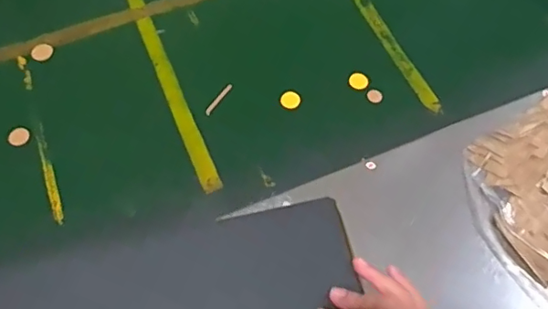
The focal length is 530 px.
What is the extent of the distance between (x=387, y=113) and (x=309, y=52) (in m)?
0.171

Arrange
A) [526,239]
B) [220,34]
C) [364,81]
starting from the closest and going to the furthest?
[526,239] < [364,81] < [220,34]

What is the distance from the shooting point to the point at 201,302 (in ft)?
1.703

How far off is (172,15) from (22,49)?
247mm

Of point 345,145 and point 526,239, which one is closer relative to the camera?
point 526,239

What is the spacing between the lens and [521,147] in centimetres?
70.0

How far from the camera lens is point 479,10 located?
3.050 ft

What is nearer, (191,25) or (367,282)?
(367,282)

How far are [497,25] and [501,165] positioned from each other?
0.332m

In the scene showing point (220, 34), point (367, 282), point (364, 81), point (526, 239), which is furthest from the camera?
point (220, 34)

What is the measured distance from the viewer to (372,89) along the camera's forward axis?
829 mm

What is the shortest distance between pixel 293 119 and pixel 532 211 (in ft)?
1.285

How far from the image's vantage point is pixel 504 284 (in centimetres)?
64.1

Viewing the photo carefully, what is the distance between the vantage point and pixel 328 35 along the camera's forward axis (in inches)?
34.84

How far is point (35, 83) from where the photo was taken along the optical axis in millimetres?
834

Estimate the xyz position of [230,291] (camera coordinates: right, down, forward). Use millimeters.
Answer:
(-42, 132, 514)

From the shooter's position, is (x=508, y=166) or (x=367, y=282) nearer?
(x=367, y=282)

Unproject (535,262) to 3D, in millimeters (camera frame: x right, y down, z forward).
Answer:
(318, 132, 645)

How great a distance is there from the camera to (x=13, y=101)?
0.817 metres

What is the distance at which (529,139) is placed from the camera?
708mm

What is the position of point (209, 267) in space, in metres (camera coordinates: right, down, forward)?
(-0.064, 0.111, 0.523)

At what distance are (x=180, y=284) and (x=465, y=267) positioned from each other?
36.5 centimetres

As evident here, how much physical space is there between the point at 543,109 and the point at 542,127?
3.1cm
